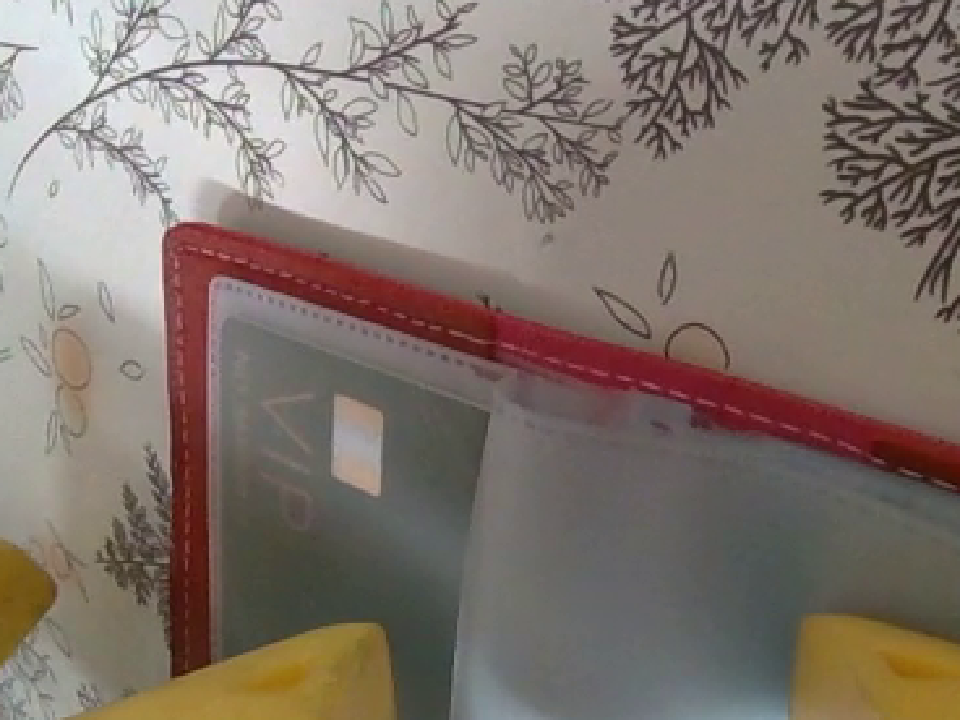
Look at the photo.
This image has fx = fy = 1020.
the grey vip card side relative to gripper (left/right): left
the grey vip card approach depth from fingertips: 3.3 cm
